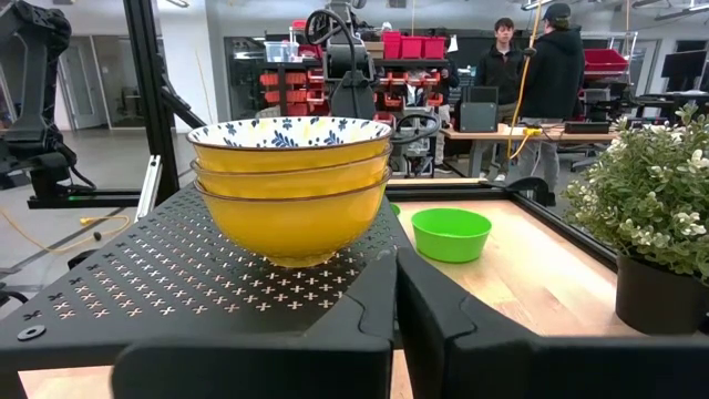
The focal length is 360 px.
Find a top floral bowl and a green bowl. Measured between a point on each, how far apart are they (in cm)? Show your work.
Top floral bowl: at (247, 151), depth ~ 16.9 cm
Green bowl: at (461, 227), depth ~ 60.2 cm
Gap across the image ~ 24.0 cm
Depth gap = 60.2 - 16.9 = 43.3 cm
Total distance = sqrt(gap across the image**2 + depth gap**2) = sqrt(24.0**2 + 43.3**2) = 49.5 cm
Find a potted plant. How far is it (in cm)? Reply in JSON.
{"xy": [640, 198], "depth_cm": 32.4}
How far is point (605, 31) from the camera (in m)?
4.615
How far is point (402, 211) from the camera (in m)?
0.787
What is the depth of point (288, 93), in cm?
329.8
